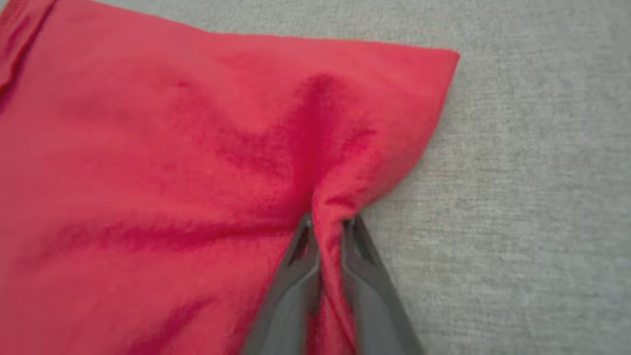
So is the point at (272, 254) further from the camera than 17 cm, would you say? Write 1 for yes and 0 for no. 0
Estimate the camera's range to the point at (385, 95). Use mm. Around 97 mm.
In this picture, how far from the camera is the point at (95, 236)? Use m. The depth is 0.091 m.
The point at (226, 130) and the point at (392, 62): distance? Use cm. It comes to 6.0 cm.
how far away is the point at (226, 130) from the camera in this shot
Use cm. About 9.9 cm from the camera.
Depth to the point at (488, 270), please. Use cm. 8.2 cm from the camera.
